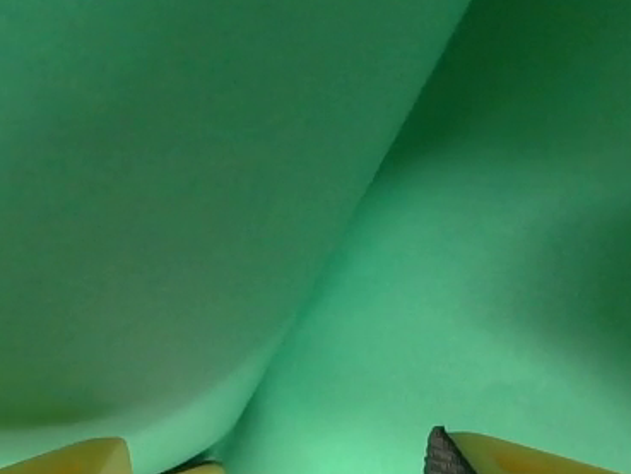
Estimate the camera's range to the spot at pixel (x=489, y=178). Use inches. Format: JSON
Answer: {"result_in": 4.5}
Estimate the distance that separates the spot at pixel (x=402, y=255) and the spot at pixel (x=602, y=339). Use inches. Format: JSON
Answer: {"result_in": 1.5}
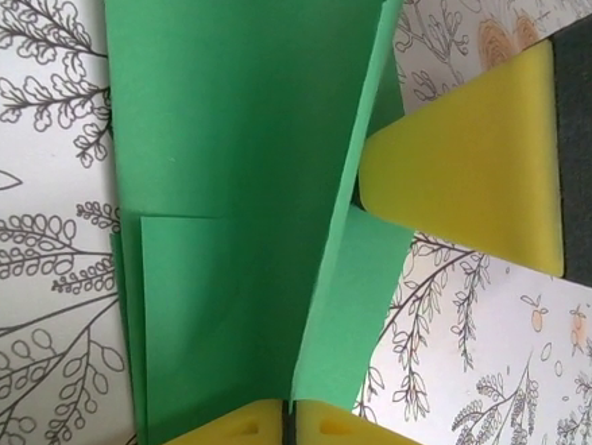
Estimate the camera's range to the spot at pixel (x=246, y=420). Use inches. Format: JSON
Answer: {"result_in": 3.2}
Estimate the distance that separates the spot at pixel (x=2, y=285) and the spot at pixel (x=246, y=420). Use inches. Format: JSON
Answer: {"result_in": 1.6}
